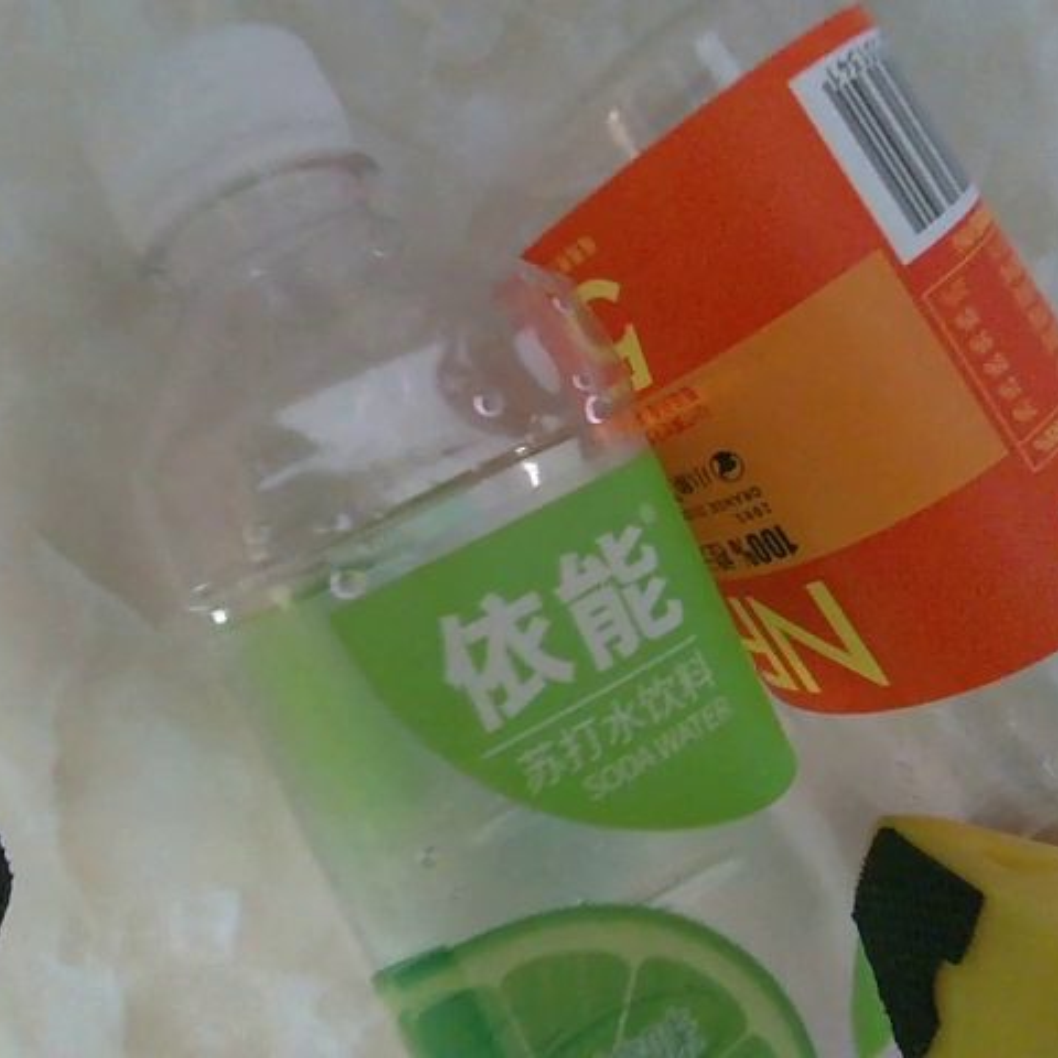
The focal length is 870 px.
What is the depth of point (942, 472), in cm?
9.7
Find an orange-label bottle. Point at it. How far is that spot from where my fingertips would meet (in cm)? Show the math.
Where the fingertips would meet: pixel (429, 852), depth: about 9.4 cm
Orange-label bottle: pixel (904, 468), depth: about 9.8 cm
Forward = object depth - fingertip depth = 9.8 - 9.4 = 0.4 cm
Right of the fingertips: about 5.4 cm
Down from the fingertips: about -4.2 cm
Straight-line distance = sqrt(forward^2 + right^2 + down^2) = sqrt(0.4^2 + 5.4^2 + (-4.2)^2) = 6.9 cm
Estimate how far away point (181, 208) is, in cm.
14.0
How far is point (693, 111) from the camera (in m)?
0.102
